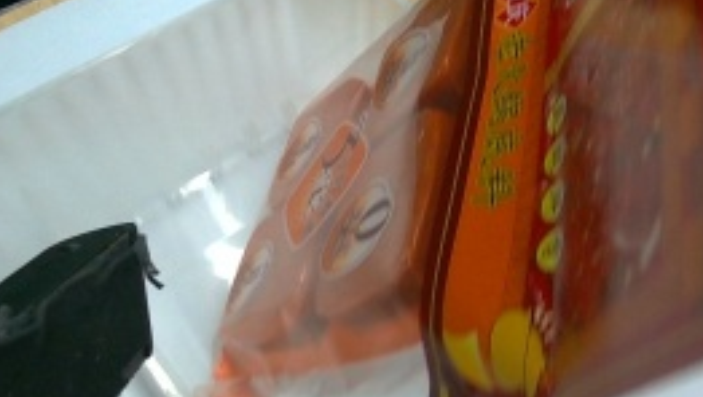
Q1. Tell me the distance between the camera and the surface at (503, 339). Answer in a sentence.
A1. From where the picture was taken, the surface at (503, 339) is about 113 mm away.

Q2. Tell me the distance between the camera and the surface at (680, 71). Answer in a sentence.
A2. From where the picture was taken, the surface at (680, 71) is about 98 mm away.

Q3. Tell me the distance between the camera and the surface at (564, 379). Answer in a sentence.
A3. From where the picture was taken, the surface at (564, 379) is about 99 mm away.

